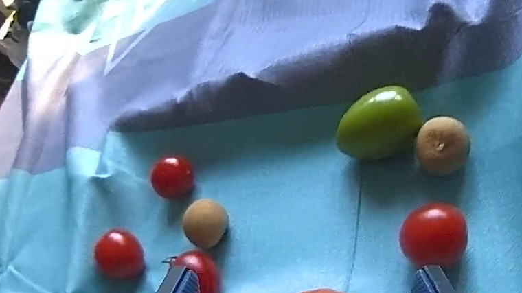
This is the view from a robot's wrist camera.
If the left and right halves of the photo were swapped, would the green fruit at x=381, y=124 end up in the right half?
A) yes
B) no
B
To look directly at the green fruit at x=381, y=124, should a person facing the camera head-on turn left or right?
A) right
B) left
B
